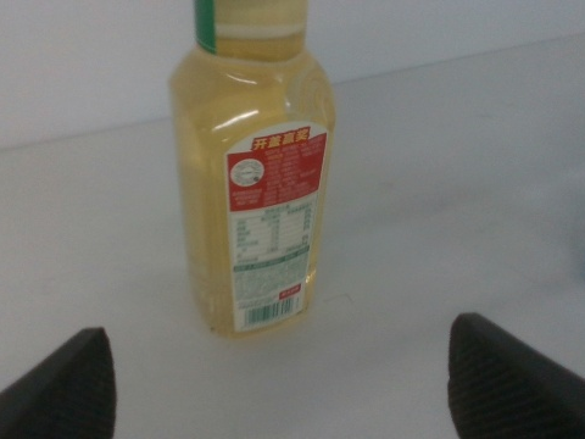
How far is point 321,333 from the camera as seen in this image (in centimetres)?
29.4

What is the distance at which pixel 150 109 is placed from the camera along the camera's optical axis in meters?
0.430

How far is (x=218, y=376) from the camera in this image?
0.272 metres

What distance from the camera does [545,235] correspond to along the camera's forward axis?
36.2 centimetres

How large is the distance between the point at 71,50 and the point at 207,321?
21.9 centimetres

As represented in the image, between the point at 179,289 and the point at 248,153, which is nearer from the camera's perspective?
the point at 248,153

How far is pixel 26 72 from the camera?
1.220ft

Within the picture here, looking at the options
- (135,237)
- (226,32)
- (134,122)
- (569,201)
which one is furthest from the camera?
(134,122)

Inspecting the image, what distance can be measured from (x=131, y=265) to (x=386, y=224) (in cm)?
16.4

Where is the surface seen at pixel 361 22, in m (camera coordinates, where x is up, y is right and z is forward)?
(0.164, 0.057, 0.464)

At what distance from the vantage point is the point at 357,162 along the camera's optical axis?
41.6cm

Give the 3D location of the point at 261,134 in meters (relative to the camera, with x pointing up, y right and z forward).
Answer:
(0.032, -0.012, 0.207)

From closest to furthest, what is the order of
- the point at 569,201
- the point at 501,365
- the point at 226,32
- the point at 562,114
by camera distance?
the point at 501,365
the point at 226,32
the point at 569,201
the point at 562,114

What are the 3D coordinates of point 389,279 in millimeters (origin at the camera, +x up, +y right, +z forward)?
(-35, 57, 326)

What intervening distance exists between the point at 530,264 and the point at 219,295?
0.194 m

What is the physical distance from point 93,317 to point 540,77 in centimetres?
46.1

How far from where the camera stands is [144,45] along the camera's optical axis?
39.6 centimetres

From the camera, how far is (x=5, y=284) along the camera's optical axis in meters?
0.309

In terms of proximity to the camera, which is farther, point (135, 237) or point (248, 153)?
point (135, 237)

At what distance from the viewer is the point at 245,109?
0.204 metres

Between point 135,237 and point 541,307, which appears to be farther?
point 135,237

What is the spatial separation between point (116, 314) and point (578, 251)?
279mm

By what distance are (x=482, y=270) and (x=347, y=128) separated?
0.172 m
